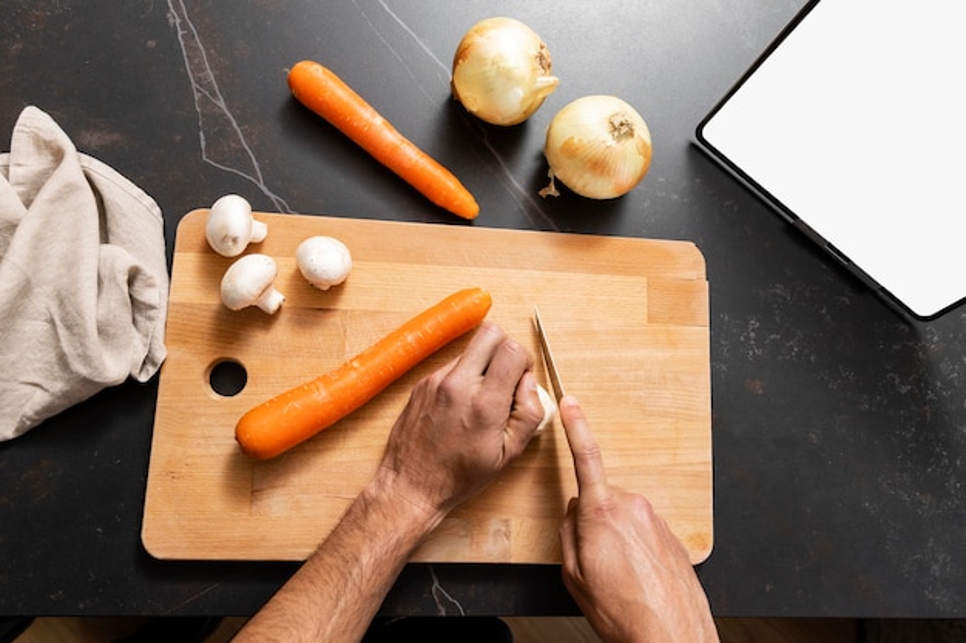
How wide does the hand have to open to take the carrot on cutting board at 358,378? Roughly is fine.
31 millimetres
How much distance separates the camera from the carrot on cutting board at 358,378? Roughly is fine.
744 millimetres
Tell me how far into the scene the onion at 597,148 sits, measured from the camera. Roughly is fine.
760 millimetres
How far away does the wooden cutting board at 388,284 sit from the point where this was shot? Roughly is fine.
780 millimetres
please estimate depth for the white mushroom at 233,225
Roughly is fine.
742 millimetres
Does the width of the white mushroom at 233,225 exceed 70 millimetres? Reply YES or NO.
NO
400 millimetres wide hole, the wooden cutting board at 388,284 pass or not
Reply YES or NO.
YES
